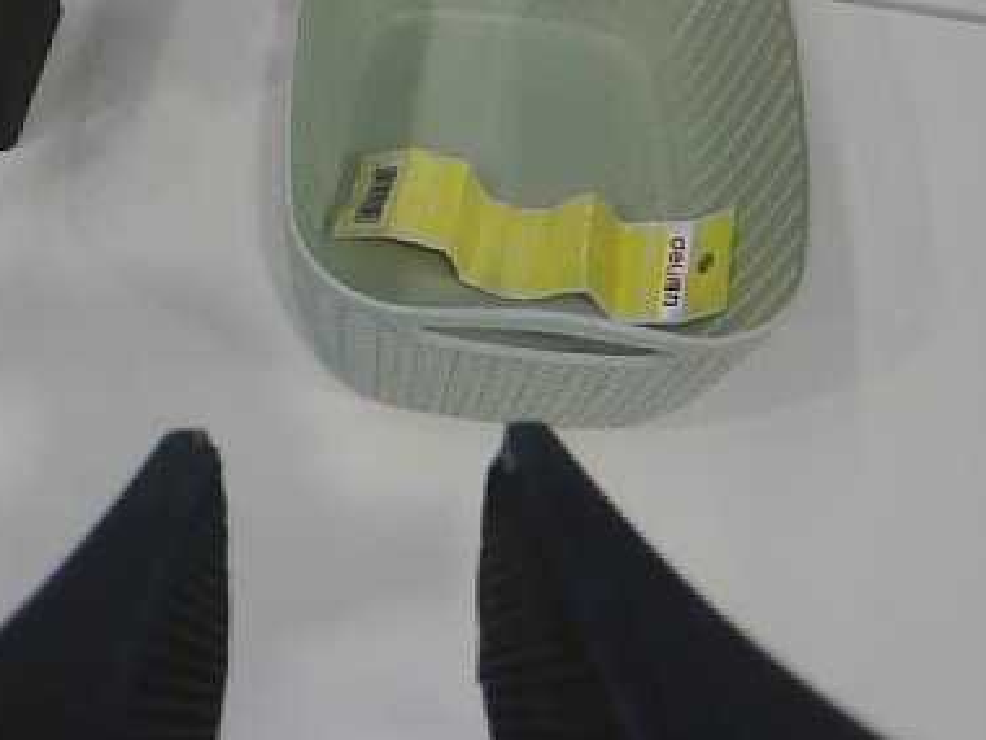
Input: How far off is the basket at (543, 14) from the hand's fingertips (centimeters)? A rough figure will do.
Output: 41
Input: How far are the tips of the gripper jaws from the yellow waste paper at (657, 271) (centimeters)? A rough figure will do.
Output: 33
